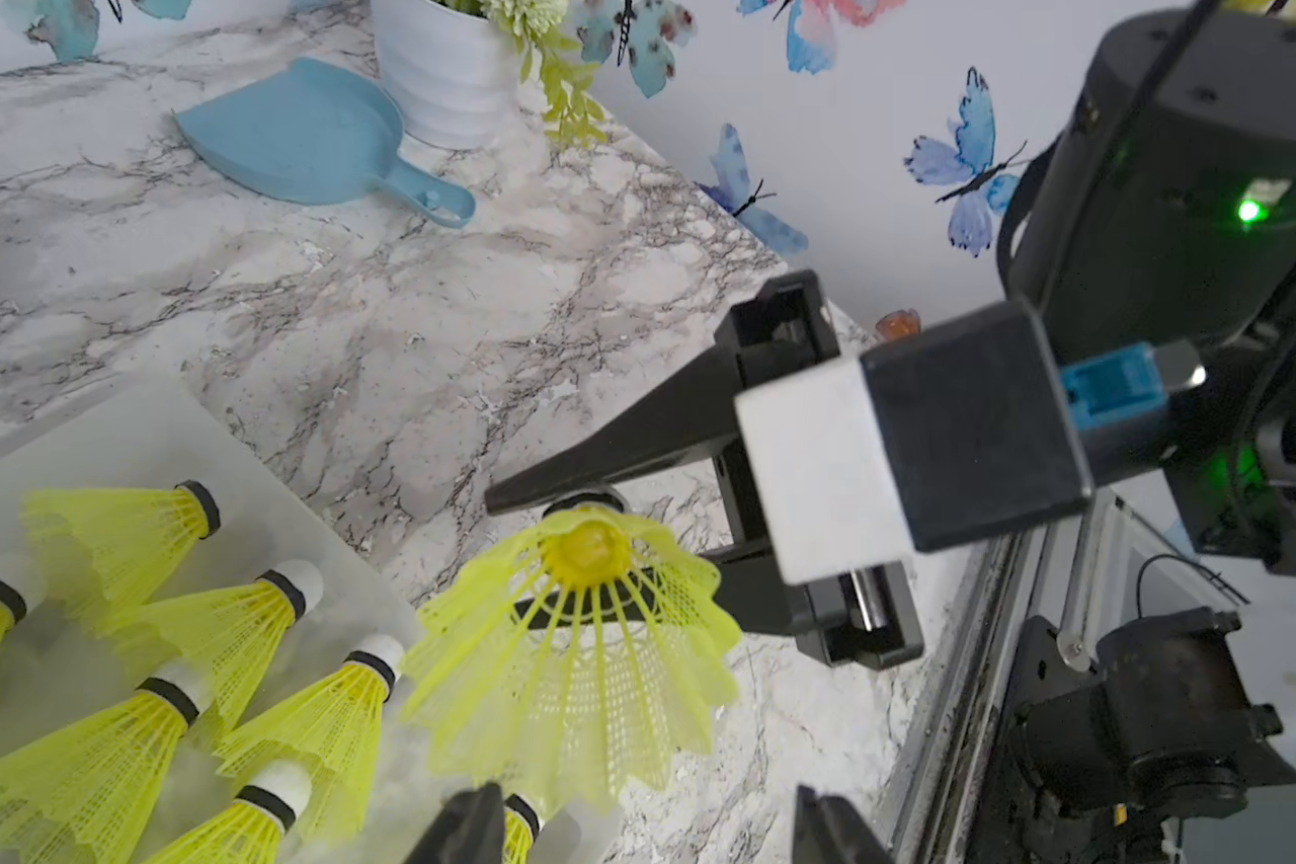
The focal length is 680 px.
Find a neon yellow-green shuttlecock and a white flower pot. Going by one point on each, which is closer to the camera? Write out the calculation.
Neon yellow-green shuttlecock: pixel (63, 799), depth ≈ 23.7 cm
White flower pot: pixel (448, 61), depth ≈ 48.4 cm
Compare the depths: 23.7 < 48.4
Closer: neon yellow-green shuttlecock
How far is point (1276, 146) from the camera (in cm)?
13.2
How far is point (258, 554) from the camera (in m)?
0.346
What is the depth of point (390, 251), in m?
0.480
